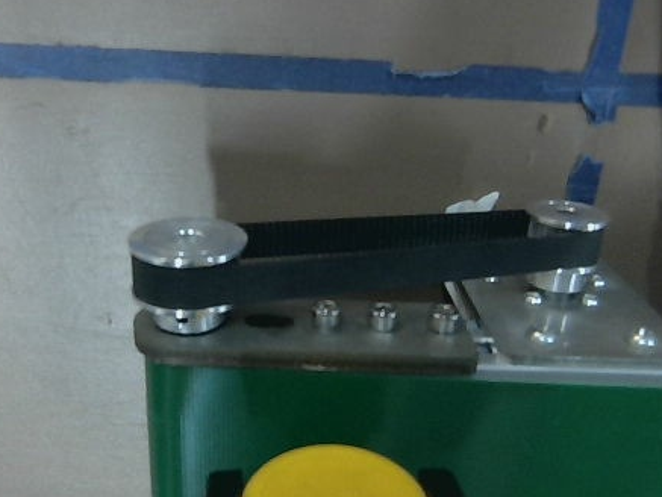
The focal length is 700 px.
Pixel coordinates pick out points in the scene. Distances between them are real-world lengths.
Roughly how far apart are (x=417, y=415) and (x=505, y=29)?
11.4cm

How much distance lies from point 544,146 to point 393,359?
95 mm

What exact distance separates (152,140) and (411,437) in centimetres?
11.6

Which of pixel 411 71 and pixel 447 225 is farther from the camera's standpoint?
pixel 411 71

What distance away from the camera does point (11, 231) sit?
0.22 meters

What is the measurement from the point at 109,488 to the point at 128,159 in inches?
5.21

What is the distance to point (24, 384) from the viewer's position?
244mm

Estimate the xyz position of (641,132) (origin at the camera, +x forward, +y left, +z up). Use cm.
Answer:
(22.3, -9.4, 3.5)

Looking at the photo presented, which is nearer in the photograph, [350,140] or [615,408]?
[615,408]

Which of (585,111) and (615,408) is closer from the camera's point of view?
(615,408)

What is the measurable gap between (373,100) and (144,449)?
0.499ft

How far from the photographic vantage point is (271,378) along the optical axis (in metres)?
0.17

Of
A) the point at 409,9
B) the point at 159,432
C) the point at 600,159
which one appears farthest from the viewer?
the point at 600,159

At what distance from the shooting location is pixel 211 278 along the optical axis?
0.514ft

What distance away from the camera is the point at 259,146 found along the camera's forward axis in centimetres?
21.7

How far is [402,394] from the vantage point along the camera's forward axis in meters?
0.17

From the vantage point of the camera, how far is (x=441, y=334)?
0.17m

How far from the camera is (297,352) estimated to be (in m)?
0.17

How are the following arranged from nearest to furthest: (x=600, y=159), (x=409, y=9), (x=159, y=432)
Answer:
(x=159, y=432) → (x=409, y=9) → (x=600, y=159)

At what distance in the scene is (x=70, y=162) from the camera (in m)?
0.21

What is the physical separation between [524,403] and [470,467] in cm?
2.2

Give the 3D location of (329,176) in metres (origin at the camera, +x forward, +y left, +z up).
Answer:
(0.222, 0.001, 0.023)

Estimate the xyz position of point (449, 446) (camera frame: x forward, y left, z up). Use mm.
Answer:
(175, -29, -49)
